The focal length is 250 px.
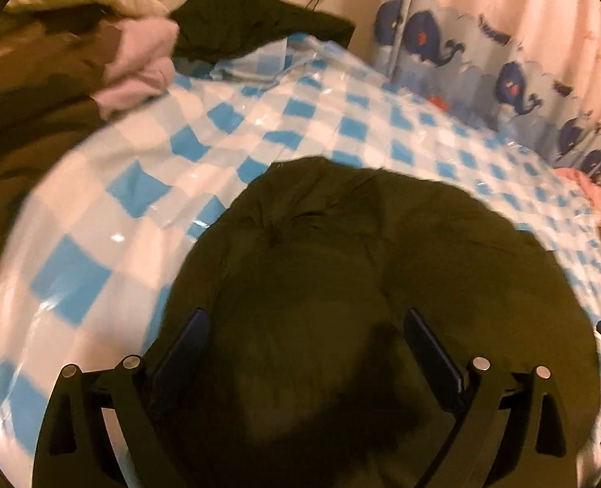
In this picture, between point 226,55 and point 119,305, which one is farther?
point 226,55

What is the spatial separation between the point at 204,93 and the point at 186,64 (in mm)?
170

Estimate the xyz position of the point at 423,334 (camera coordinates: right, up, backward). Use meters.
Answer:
(0.050, -0.037, -0.090)

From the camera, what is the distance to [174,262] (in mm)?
169

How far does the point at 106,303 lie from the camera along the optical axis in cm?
13.4

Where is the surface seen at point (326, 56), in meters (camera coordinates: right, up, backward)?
(0.062, 0.464, -0.502)

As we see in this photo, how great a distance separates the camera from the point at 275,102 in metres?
0.434

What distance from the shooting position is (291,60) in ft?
1.667

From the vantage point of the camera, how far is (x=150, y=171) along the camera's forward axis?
23.0cm

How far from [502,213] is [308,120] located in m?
0.456

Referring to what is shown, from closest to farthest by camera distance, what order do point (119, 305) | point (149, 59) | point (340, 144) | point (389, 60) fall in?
point (119, 305)
point (149, 59)
point (340, 144)
point (389, 60)

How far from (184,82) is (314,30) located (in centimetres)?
45.2

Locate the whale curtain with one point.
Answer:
(491, 65)

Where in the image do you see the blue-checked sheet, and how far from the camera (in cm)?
(133, 185), 20.7 cm

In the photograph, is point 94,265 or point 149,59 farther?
point 149,59

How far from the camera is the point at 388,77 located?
29.36 inches

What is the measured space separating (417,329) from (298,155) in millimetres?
320

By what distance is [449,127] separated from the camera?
583mm

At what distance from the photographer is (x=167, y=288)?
15.2cm
